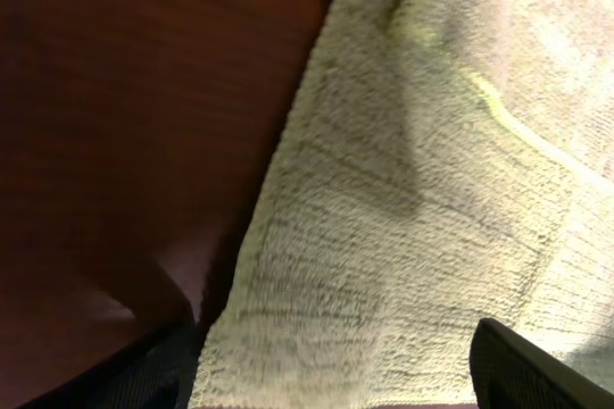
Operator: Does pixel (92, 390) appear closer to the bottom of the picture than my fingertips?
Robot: yes
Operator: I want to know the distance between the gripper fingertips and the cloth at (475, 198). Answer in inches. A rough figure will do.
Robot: 3 in
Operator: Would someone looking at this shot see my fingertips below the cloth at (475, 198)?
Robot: yes
